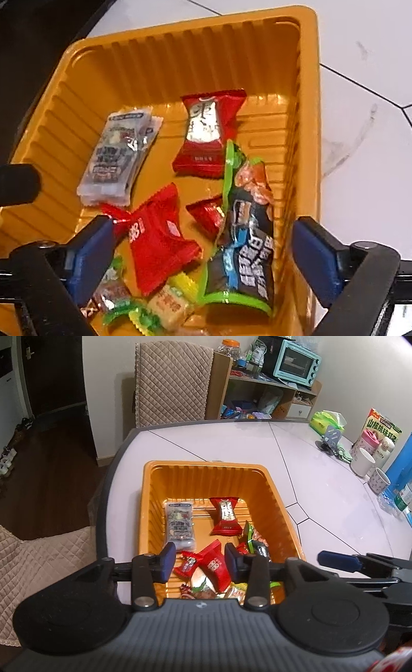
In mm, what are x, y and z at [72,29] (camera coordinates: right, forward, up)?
(-685, 2054, 695)

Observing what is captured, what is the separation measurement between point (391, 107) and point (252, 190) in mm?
137

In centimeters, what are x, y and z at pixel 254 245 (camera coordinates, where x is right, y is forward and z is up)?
(2.8, 24.3, -4.4)

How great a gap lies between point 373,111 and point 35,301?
0.295 meters

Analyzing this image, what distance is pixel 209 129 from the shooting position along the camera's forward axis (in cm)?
30.6

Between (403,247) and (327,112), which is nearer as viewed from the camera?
(403,247)

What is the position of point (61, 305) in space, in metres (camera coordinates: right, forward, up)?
(-0.026, 0.073, -0.025)

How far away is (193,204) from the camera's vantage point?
28.3cm

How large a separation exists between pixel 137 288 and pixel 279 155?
137mm

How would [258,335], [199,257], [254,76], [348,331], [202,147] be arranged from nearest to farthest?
1. [348,331]
2. [258,335]
3. [199,257]
4. [202,147]
5. [254,76]

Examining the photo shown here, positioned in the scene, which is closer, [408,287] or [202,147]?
[408,287]

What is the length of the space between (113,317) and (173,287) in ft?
0.146

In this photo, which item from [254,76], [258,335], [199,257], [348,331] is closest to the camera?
[348,331]

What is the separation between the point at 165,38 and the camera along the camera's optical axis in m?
0.335

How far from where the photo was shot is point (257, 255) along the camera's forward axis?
244 millimetres

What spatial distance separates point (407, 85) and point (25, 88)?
1.882 meters

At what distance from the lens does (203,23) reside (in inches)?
12.72

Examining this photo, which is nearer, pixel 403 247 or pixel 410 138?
pixel 403 247

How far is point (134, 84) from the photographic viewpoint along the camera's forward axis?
37.1 centimetres

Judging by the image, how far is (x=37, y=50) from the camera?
6.721 ft

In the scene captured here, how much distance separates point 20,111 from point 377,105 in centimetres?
175.0

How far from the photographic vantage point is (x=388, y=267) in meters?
0.085

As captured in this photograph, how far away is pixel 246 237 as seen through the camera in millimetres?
244
